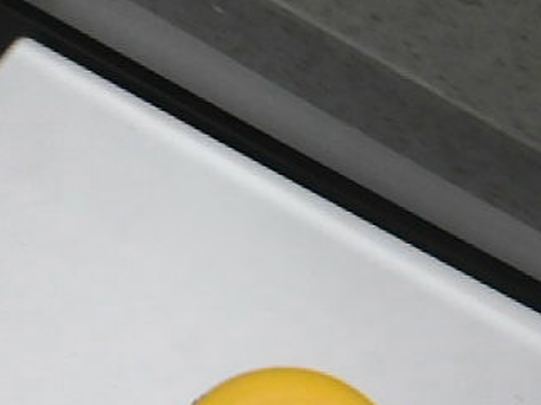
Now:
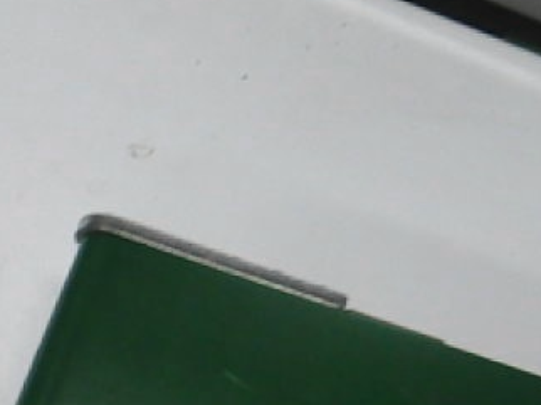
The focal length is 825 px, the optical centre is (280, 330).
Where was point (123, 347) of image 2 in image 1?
out of view
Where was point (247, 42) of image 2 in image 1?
[470, 391]
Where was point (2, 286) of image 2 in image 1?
out of view
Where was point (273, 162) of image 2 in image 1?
out of view
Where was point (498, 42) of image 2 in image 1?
out of view
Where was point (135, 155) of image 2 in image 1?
out of view
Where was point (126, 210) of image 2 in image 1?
out of view
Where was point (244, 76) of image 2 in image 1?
out of view
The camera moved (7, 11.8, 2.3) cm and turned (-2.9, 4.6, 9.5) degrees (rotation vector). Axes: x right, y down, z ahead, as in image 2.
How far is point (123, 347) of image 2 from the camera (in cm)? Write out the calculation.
Match in image 1: out of view, so can't triangulate
Estimated depth ≈ 22.6 cm
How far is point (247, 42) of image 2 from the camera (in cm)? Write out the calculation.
Match in image 1: (470, 391)
Lens distortion: small
With the camera's turn undone = (470, 391) rotated by (2.9, -4.6, -9.5) degrees = (405, 322)
Disparity in y = 322 - 42 = 280 px
Pixels from centre = 322 - 330 = -8 px
Depth = (focal length * move down - pixels from centre * move ahead) / disparity = (825 * 11.8 - (-8) * 2.3) / 280 = (9735 - (-18.4)) / 280 = 9753.4 / 280 = 34.8 cm
